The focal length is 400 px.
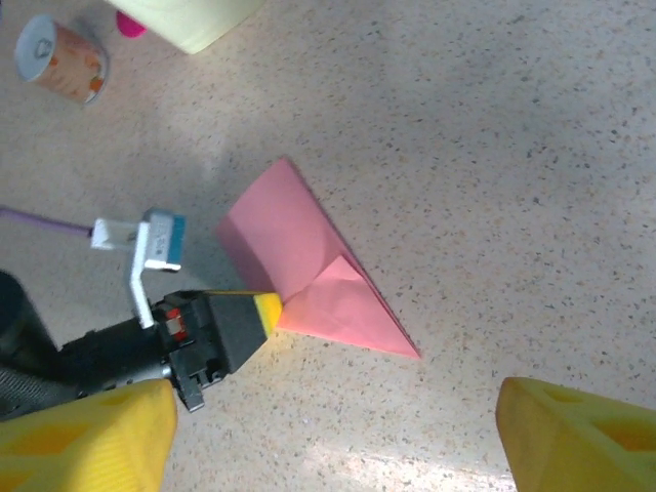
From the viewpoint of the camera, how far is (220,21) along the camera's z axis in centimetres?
37.7

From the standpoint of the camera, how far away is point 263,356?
13.32 inches

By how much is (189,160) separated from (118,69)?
174 mm

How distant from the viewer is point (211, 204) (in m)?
0.381

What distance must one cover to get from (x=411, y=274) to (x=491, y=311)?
0.194 ft

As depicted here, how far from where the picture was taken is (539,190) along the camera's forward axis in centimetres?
25.9

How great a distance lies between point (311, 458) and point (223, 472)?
8.9cm

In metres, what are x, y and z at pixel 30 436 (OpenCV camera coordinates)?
(-0.053, 0.033, 0.070)

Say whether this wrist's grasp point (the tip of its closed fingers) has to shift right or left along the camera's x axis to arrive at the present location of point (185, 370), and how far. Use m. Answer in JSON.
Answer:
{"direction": "left", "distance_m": 0.091}

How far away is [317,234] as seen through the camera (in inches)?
12.91

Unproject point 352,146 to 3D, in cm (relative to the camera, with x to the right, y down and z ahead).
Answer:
(1.8, -8.4, 32.2)

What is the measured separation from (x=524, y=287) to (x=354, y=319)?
12.1cm

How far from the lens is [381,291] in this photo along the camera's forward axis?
29.9cm

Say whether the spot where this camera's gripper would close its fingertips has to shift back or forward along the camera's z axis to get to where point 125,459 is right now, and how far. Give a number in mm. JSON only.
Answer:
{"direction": "back", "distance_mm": 19}

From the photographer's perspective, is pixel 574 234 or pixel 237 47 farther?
pixel 237 47

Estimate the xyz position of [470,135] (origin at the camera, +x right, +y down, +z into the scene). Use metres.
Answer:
(0.100, -0.081, 0.282)

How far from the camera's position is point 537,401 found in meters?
0.076

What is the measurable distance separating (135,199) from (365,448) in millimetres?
337

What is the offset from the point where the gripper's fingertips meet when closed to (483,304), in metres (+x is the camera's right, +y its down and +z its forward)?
(0.101, 0.002, 0.174)

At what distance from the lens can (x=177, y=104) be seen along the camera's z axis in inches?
16.33

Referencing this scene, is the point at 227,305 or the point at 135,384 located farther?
the point at 227,305

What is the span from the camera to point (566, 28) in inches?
10.30

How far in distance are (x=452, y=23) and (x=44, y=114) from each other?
0.522m

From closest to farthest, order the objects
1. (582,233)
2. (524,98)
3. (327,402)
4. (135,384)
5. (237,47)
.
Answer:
(135,384)
(582,233)
(524,98)
(327,402)
(237,47)

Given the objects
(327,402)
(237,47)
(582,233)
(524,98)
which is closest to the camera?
(582,233)

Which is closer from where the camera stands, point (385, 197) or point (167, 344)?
point (167, 344)

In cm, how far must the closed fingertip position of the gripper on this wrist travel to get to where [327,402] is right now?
23.1
